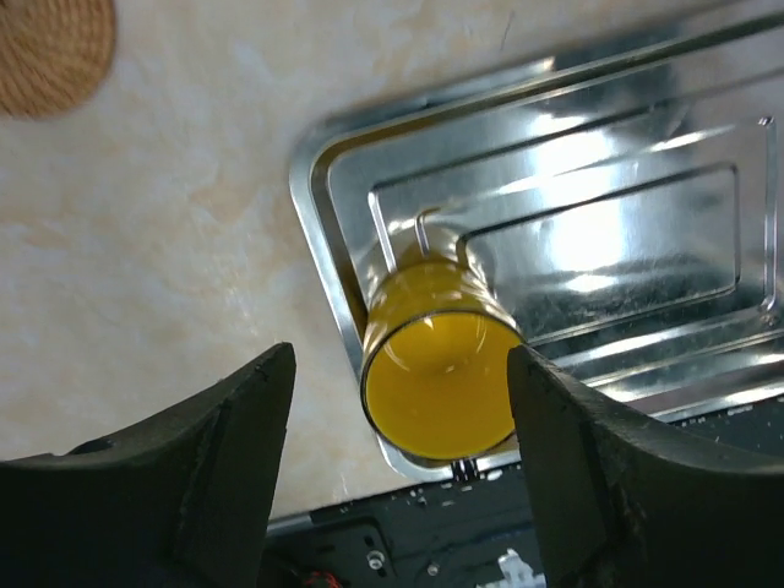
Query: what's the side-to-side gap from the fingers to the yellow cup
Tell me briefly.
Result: Maybe 0.024 m to the right.
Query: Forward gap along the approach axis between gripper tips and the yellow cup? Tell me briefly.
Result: 0.095 m forward.
